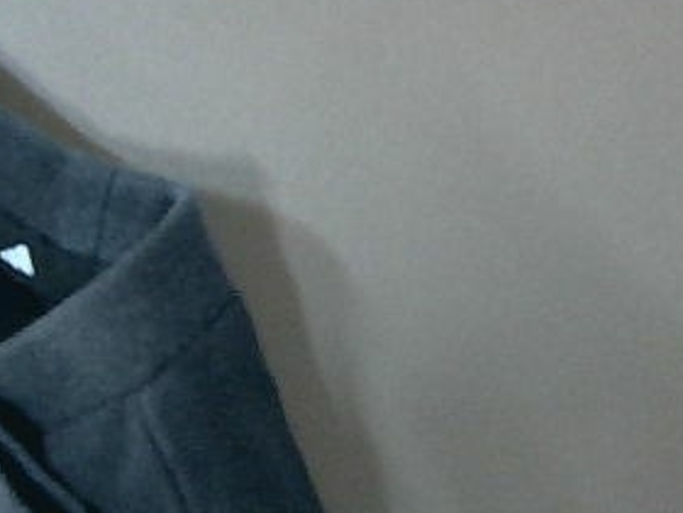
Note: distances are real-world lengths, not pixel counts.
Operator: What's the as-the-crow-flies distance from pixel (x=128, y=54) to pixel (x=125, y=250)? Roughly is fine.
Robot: approx. 3 centimetres
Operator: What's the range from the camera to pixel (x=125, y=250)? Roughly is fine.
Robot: approx. 18 centimetres
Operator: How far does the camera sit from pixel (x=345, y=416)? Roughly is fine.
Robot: approx. 16 centimetres
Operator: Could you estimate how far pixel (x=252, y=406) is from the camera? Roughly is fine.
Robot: approx. 16 centimetres
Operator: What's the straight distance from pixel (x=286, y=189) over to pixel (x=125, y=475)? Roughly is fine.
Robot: approx. 5 centimetres
